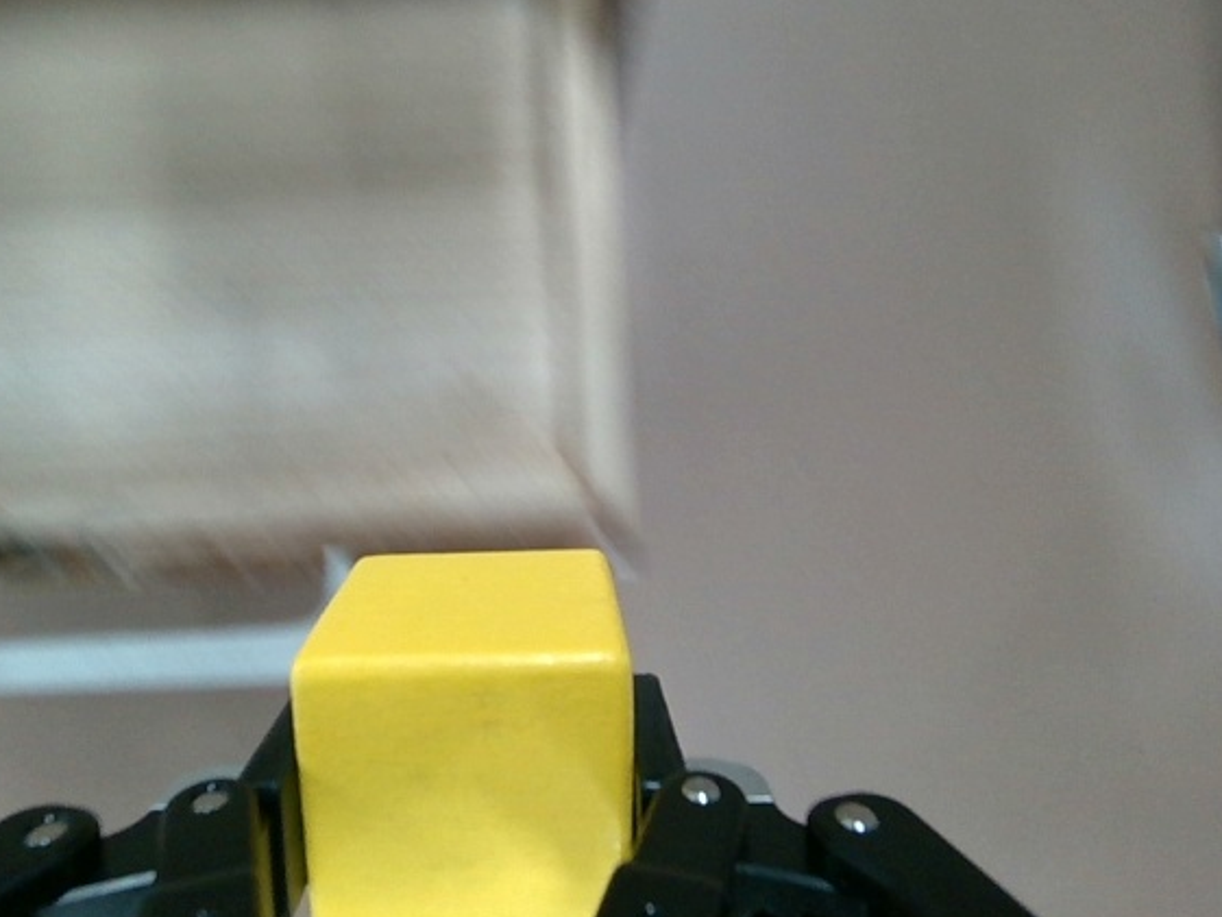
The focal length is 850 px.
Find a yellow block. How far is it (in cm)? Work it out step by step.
Location: (465, 678)
Endpoints: (296, 746), (629, 737)
Size in pixels = sqrt((629 - 296)^2 + (746 - 737)^2) = 333 px
Physical size ≈ 5.1 cm
Distance = focal length * physical size / size in pixels = 850 * 5.1 / 333 = 13.0 cm
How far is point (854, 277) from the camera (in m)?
0.424
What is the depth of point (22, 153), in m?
0.308
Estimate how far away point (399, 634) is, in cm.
13.8
